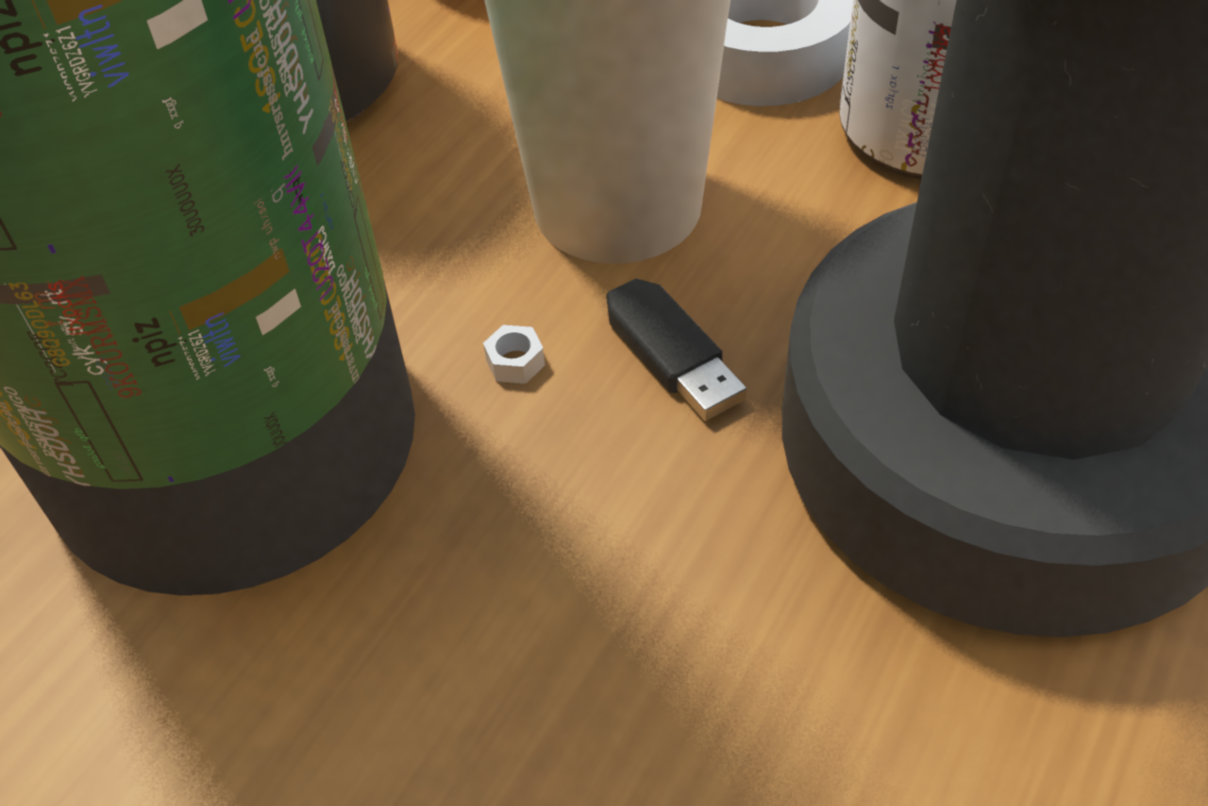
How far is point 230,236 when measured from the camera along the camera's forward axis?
212mm

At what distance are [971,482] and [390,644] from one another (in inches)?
4.84

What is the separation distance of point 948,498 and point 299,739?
13.6cm

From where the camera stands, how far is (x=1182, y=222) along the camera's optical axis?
0.200m

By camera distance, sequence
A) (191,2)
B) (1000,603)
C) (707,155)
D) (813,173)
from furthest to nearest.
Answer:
(813,173) → (707,155) → (1000,603) → (191,2)

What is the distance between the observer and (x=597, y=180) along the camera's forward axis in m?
0.312

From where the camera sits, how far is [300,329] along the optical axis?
23.7 centimetres

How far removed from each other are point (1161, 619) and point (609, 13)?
0.562 feet

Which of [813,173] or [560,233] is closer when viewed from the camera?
[560,233]

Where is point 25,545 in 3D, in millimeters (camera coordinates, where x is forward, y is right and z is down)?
(287, -131, 32)

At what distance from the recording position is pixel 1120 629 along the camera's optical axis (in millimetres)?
262

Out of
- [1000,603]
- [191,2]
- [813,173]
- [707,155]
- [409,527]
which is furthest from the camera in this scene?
[813,173]

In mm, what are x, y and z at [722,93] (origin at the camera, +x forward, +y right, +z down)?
(377, 35, -92)

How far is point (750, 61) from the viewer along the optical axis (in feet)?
1.197

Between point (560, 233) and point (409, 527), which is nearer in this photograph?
point (409, 527)

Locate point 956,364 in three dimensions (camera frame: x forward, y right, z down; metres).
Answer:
(0.243, 0.067, -0.007)

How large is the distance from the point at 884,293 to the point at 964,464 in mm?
47

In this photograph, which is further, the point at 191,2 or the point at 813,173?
the point at 813,173

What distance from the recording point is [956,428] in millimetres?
253

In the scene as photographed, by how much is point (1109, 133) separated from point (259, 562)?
0.610 ft

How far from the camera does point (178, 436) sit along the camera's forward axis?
0.775ft

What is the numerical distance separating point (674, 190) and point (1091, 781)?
0.545 ft

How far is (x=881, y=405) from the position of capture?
258mm
